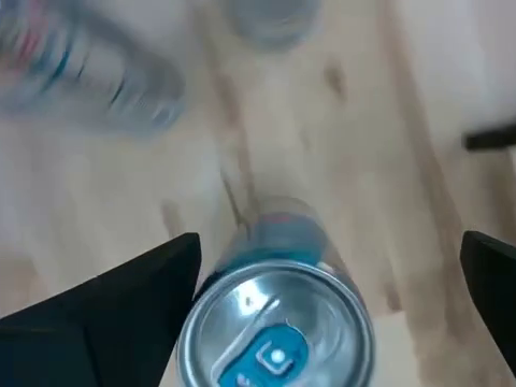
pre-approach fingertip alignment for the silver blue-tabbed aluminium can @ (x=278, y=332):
1.7 cm to the left and 0.9 cm down
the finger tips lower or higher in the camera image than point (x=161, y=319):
higher
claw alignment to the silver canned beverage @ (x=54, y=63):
8.5 cm to the left and 5.5 cm up
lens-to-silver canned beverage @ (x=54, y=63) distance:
10.3 cm
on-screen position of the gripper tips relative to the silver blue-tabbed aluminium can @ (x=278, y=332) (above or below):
above
